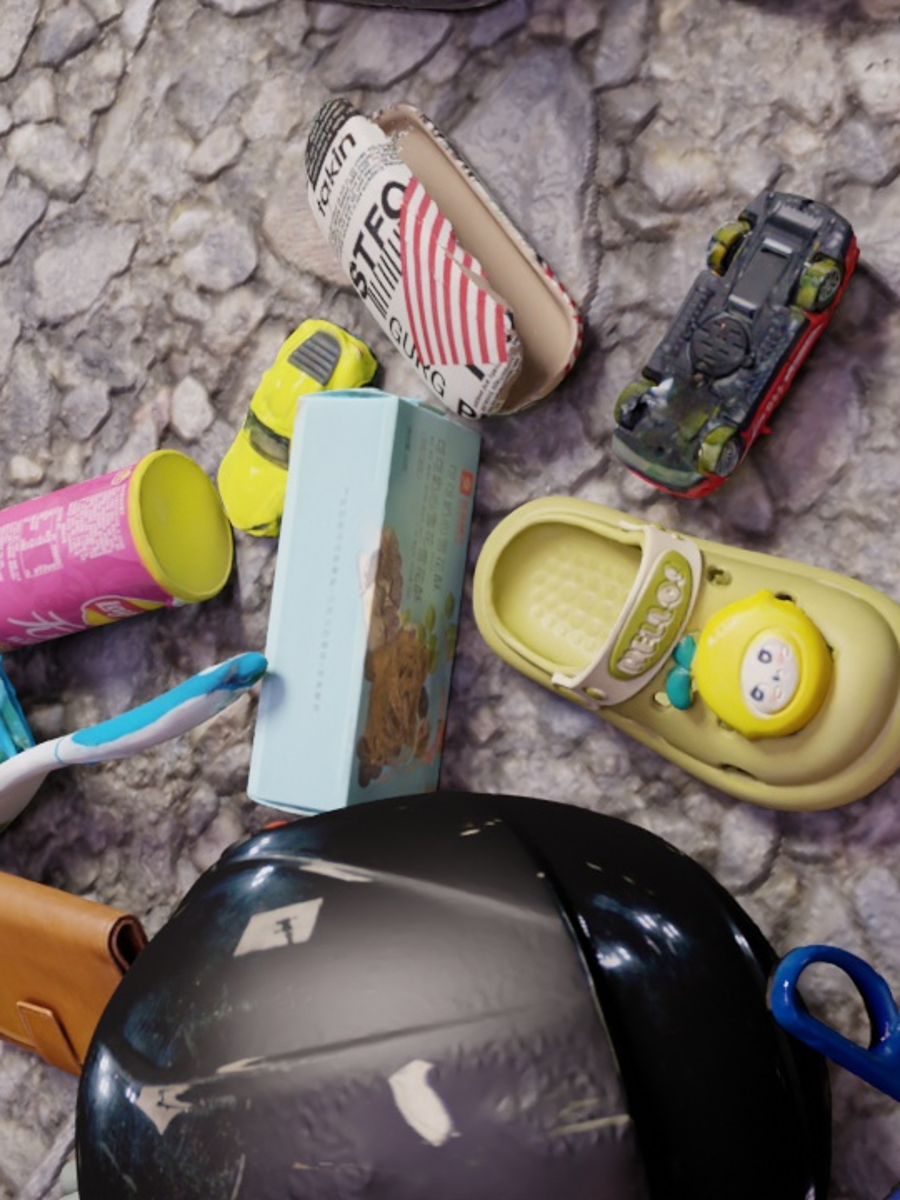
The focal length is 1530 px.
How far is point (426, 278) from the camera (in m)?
0.627
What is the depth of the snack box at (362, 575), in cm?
64.1
